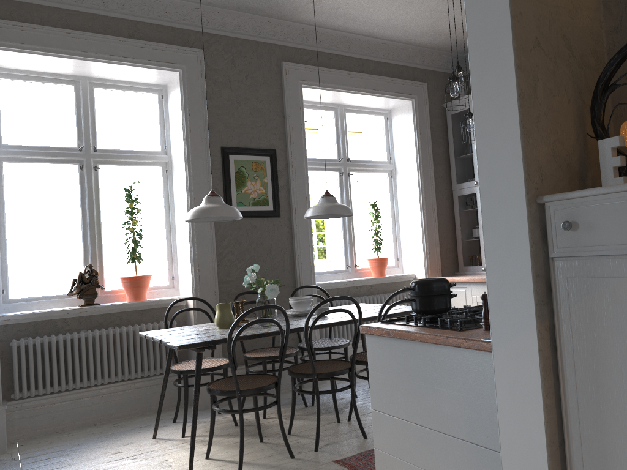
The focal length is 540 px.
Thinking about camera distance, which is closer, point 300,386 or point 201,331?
point 201,331

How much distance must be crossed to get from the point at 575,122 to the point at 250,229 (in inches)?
134

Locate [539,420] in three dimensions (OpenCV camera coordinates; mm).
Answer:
(575, 528, 1542)

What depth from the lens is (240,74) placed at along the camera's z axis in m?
4.78

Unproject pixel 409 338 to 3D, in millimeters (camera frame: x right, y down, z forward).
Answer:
(279, 394, 2070)

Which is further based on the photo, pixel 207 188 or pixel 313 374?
pixel 207 188

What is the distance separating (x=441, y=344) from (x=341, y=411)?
2.32 m

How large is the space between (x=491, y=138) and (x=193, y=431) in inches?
94.1

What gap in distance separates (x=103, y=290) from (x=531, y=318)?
379cm

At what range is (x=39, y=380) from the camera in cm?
389

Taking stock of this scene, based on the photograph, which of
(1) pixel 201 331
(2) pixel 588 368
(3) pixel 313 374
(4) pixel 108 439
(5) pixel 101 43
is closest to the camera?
(2) pixel 588 368

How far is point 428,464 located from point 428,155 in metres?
4.27

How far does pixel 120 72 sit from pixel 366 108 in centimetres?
260

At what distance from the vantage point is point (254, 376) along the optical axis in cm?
340

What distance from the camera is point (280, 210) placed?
4903 mm

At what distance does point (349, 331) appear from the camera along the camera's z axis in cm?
534

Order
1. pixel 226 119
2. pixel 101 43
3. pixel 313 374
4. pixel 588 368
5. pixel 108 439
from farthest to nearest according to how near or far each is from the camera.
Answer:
pixel 226 119 → pixel 101 43 → pixel 108 439 → pixel 313 374 → pixel 588 368

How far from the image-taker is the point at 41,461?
342cm

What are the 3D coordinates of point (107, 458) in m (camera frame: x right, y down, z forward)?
(-1.43, 1.39, 3.38)

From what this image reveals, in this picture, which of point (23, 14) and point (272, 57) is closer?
point (23, 14)

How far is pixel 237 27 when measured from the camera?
15.7 ft

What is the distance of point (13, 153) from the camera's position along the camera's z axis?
412 centimetres

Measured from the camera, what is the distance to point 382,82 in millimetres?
5606
